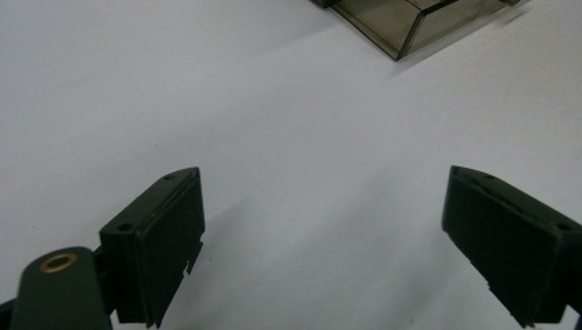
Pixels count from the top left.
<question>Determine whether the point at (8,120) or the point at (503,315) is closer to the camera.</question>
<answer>The point at (503,315).</answer>
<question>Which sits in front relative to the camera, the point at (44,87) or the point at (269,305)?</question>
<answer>The point at (269,305).</answer>
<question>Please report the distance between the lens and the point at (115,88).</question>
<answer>Roughly 14.9 cm.</answer>
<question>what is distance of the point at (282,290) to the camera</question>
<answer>Roughly 10.3 cm.</answer>
